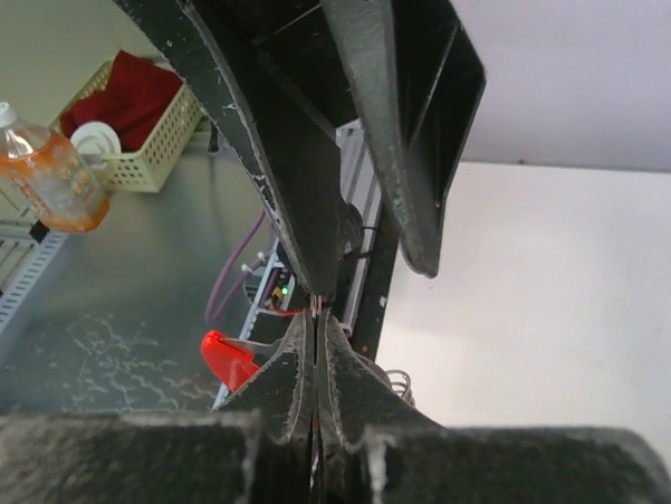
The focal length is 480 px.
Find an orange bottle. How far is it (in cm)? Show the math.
Pixel: (39, 161)
Opposite edges: (20, 187), (71, 143)
Apparent span = sqrt((71 - 20)^2 + (187 - 143)^2) = 67 px
Real span: about 8.8 cm
Distance from the camera = focal length * real span / apparent span = 480 * 8.8 / 67 = 63.0 cm
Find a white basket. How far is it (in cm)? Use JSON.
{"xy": [137, 170], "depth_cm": 72.0}
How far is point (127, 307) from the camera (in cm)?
63.1
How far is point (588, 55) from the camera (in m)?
0.609
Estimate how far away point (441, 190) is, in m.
0.153
